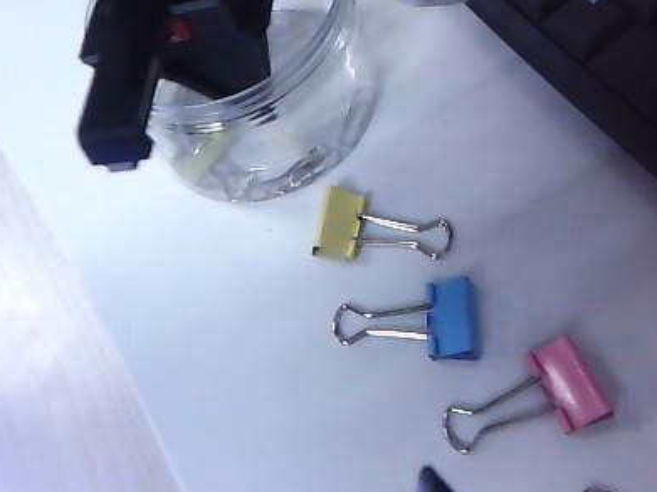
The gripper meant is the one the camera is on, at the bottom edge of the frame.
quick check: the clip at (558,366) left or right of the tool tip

Hmm, right.

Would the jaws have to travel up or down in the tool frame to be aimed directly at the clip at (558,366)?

It's down.

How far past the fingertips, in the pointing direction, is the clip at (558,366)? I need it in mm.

Close to 111 millimetres.

